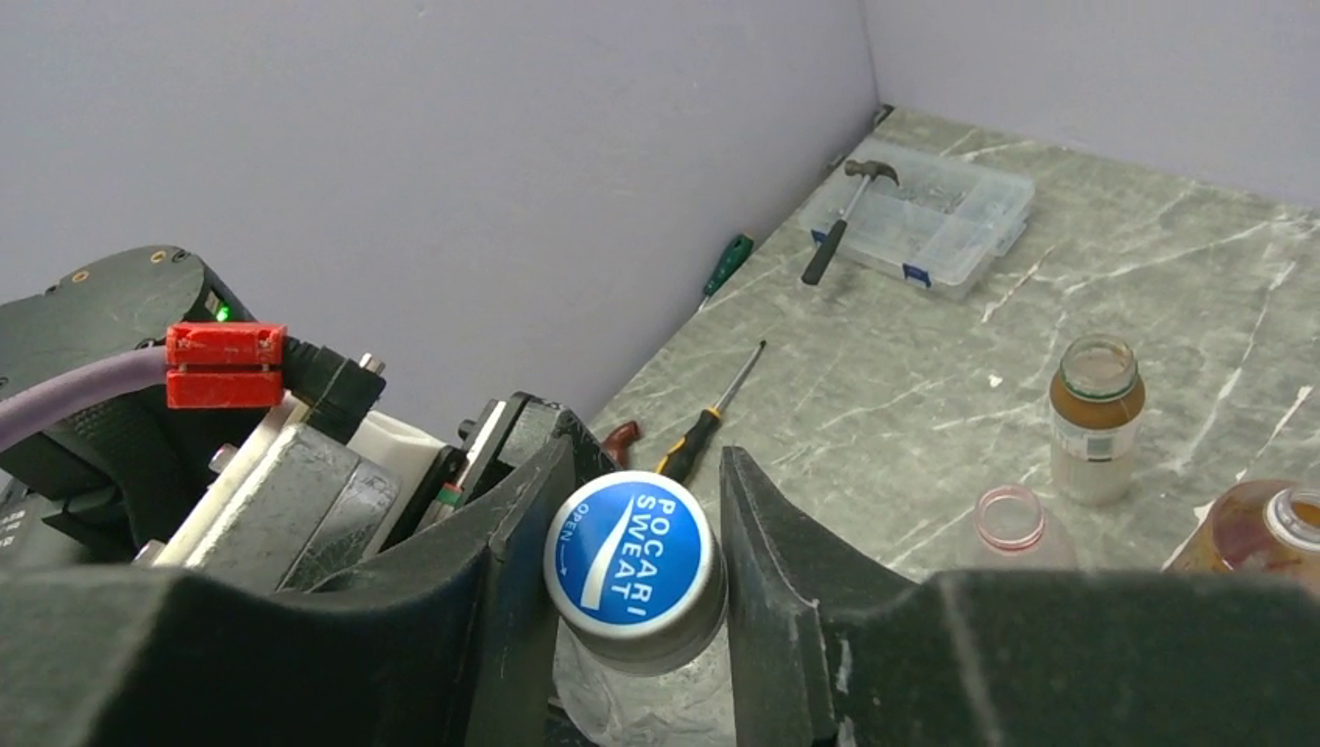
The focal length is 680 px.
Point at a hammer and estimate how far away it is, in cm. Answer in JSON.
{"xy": [867, 170], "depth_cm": 72.4}
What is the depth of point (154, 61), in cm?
44.0
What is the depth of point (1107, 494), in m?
0.491
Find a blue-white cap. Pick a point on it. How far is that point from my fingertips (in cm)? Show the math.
Where the fingertips would meet: pixel (646, 455), depth ≈ 14.9 cm
Blue-white cap: pixel (634, 564), depth ≈ 10.9 cm
Forward = object depth - fingertip depth = 10.9 - 14.9 = -4.0 cm
Right of the fingertips ≈ 0.0 cm
Down from the fingertips ≈ 1.2 cm
Straight-line distance = √(forward² + right² + down²) = √((-4.0)² + 0.0² + 1.2²) = 4.2 cm
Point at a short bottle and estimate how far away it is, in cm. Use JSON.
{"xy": [1098, 388], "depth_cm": 39.9}
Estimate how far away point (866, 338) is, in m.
0.679
